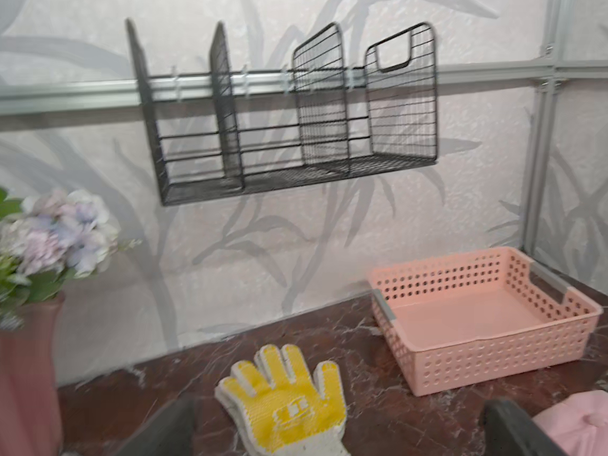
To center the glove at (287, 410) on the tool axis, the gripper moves 6.3cm to the left and 33.0cm down.
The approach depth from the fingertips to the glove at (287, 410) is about 24.2cm.
